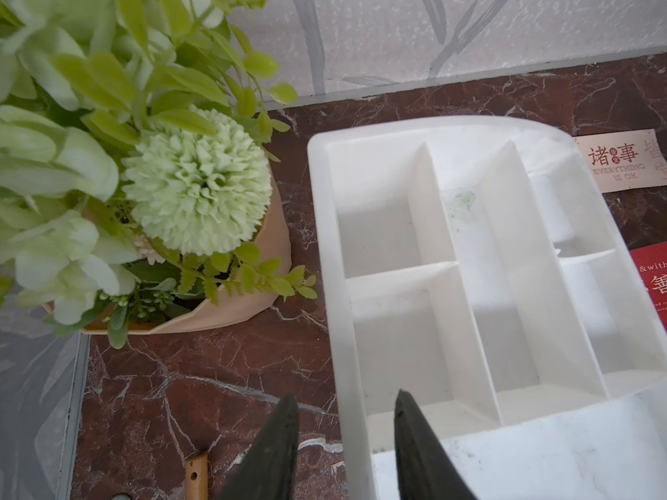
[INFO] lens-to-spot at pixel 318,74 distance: 475 millimetres.
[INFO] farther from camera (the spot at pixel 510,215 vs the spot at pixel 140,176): The spot at pixel 510,215.
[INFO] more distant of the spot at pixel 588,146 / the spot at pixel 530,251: The spot at pixel 588,146.
